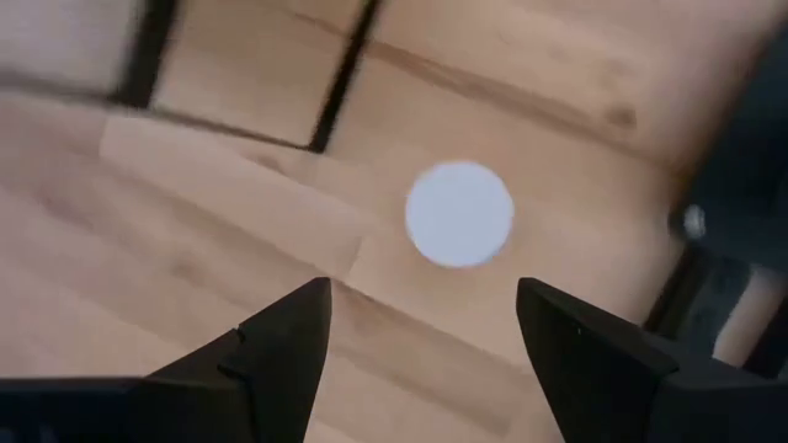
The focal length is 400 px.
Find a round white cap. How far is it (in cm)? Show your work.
Location: (458, 212)
Edges: (405, 214), (514, 214)
Size in pixels = 514 - 405 = 109 px
True size ≈ 4.5 cm
Distance from the camera = focal length * true size / size in pixels = 400 * 4.5 / 109 = 16.5 cm
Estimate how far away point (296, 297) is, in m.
0.090
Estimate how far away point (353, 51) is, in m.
0.233
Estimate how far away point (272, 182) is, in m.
0.249
